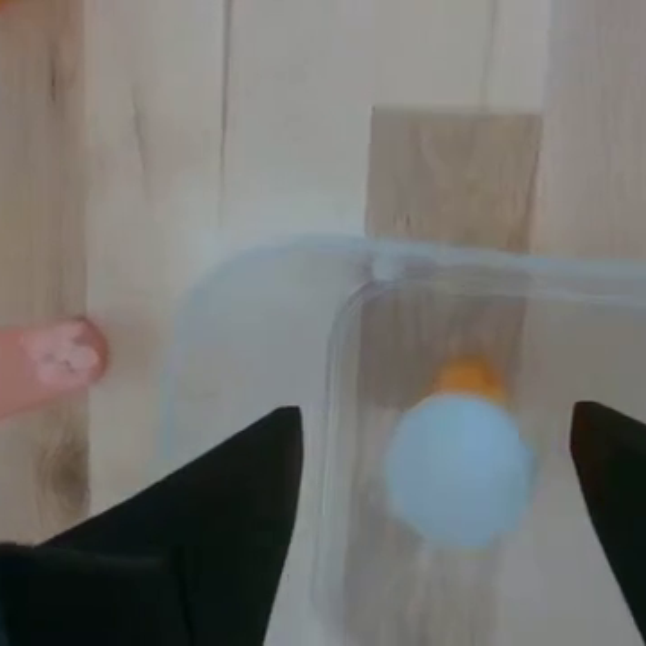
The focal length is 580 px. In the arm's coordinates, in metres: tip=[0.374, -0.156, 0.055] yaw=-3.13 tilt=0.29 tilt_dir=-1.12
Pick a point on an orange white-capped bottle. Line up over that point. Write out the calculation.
Orange white-capped bottle: at (456, 456)
Spot straight below the gripper: (434, 430)
Gap right in the picture ≈ 0.005 m
Gap up in the picture ≈ -0.001 m
Picture right, in the arm's axes = (cos(yaw), sin(yaw)) = (cos(-3.13), sin(-3.13)) = (-1.000, -0.012)
Picture up, in the arm's axes = (-sin(yaw), cos(yaw)) = (0.012, -1.000)
Move = gap right · picture right + gap up · picture up = 0.005 · (-1.000, -0.012) + (-0.001) · (0.012, -1.000) = (-0.005, 0.001) m
Goal = tip + move = (0.374, -0.156) + (-0.005, 0.001) = (0.369, -0.155) m
Length of the move = √((-0.005)² + 0.001²) = 0.005 m
Already lined up (within 0.02 m)? 0.005 < 0.02, so yes
